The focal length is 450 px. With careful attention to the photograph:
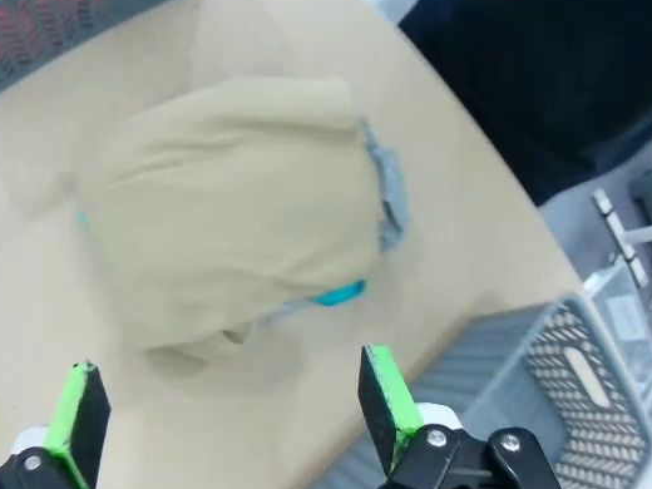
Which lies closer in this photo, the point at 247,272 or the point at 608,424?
the point at 247,272

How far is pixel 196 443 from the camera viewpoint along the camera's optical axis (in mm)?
338

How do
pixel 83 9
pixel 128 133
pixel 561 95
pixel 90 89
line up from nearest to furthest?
pixel 128 133, pixel 83 9, pixel 90 89, pixel 561 95

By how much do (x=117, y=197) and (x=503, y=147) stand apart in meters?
0.450

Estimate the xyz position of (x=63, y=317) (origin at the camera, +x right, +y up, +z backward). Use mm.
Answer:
(-214, -59, -326)

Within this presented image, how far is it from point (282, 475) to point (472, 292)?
0.250m

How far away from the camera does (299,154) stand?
32.1 centimetres

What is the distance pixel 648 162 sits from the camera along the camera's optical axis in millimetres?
1900

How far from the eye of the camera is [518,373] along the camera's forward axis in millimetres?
427

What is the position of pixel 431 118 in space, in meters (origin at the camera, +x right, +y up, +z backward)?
(0.112, 0.134, -0.462)

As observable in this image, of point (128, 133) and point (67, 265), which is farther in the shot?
point (67, 265)

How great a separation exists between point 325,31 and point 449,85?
0.190m

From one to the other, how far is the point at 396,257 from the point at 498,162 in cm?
17.3

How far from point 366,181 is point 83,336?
0.258 metres

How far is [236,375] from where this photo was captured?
1.176ft

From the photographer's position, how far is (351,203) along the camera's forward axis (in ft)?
1.090

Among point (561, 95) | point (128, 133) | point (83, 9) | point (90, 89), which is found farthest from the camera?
point (561, 95)

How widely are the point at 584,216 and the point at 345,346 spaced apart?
1659mm

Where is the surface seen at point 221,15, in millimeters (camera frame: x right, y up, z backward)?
(-106, 234, -417)

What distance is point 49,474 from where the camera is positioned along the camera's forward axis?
0.075 metres

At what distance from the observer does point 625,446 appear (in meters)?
0.358

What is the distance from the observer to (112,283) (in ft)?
1.013
